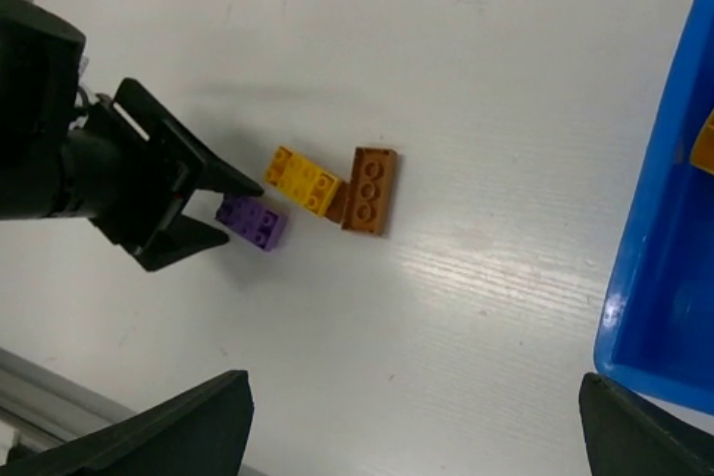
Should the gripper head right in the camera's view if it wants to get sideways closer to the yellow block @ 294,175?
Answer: no
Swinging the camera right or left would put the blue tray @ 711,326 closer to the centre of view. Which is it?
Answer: right
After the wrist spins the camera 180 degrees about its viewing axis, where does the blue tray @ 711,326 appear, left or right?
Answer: left
